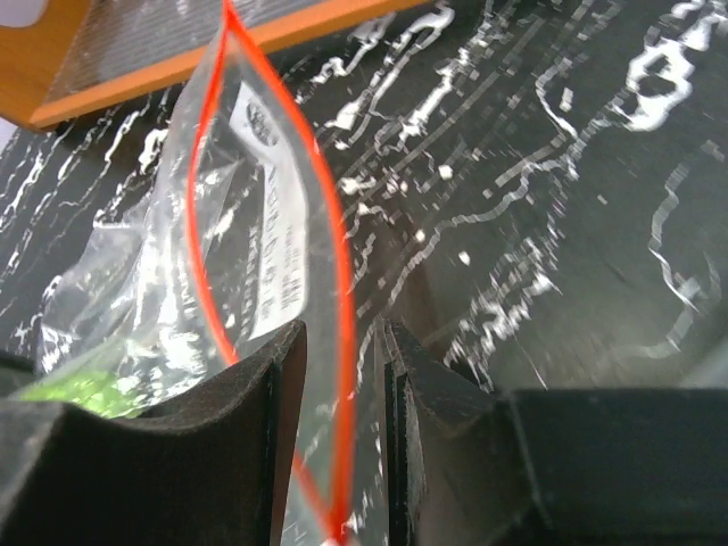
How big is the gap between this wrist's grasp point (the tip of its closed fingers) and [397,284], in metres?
0.081

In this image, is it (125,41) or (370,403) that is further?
(125,41)

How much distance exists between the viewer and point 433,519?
6.9 centimetres

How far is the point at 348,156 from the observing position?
262 mm

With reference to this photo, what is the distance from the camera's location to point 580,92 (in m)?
0.207

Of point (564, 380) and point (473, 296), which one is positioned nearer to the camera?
point (564, 380)

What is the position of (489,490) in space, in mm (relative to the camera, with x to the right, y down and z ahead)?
(14, 23, 49)

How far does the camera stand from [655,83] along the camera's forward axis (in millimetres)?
192

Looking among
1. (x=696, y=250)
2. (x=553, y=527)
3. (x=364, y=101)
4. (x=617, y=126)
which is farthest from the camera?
(x=364, y=101)

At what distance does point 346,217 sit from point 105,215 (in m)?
0.237

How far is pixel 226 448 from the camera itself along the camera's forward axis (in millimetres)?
65

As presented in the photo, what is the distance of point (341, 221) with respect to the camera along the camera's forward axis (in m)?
0.252

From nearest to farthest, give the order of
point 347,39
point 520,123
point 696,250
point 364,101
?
point 696,250 → point 520,123 → point 364,101 → point 347,39

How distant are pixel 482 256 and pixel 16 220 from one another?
0.470m

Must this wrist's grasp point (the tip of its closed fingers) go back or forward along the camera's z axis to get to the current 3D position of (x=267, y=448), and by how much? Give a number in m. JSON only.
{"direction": "back", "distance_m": 0.053}

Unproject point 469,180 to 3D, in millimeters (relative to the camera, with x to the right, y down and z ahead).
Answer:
(52, -48, 222)

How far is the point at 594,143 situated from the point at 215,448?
0.664 ft

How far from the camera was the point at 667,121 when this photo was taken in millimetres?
186

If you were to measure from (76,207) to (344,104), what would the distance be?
0.275 metres

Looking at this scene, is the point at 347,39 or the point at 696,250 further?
the point at 347,39

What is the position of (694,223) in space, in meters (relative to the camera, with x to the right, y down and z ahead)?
(0.128, -0.021, 0.172)

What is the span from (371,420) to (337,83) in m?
0.204

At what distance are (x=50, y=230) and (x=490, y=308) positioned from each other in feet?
1.331

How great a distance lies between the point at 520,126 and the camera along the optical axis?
0.217 meters

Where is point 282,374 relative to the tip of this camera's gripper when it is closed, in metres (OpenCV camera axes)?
(-0.012, 0.007, -0.041)

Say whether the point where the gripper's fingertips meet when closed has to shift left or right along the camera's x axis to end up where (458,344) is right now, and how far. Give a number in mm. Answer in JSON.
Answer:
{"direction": "right", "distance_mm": 51}

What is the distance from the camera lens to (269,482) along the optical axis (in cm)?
9.6
